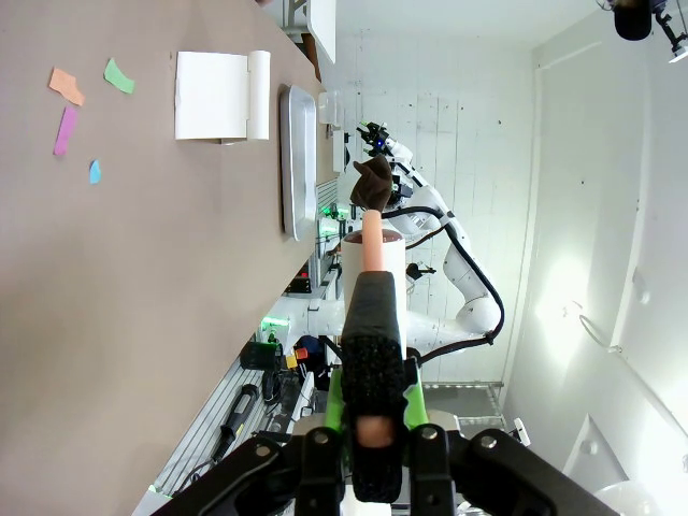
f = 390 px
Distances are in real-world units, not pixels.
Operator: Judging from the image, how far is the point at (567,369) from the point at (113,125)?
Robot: 342 centimeters
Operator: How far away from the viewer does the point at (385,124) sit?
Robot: 386 centimeters
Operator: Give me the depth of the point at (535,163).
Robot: 363 centimeters
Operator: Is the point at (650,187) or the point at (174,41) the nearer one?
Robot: The point at (174,41)
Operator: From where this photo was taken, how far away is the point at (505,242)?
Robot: 391 centimeters
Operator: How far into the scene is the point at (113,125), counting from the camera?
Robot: 28 centimeters
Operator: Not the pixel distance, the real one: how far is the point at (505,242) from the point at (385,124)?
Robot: 178 centimeters
